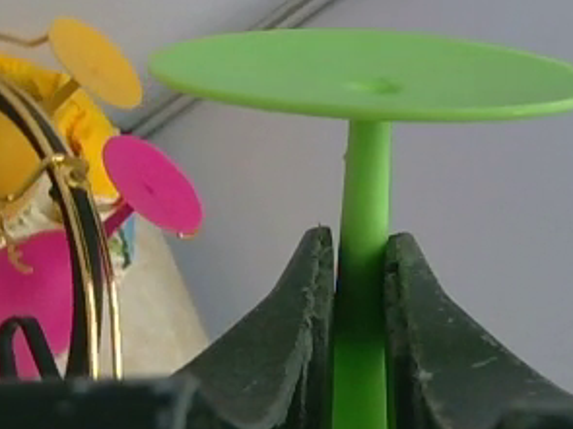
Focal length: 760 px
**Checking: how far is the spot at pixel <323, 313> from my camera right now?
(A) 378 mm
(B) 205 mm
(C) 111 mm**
C

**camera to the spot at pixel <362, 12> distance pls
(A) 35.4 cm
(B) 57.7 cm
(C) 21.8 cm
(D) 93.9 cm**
D

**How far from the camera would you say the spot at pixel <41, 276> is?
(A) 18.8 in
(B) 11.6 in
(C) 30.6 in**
A

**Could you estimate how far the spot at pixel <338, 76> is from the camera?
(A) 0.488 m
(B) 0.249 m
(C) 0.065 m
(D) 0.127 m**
D

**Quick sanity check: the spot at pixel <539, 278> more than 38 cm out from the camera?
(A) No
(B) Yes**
B

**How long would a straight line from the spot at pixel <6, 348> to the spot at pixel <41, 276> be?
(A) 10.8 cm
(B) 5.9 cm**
A

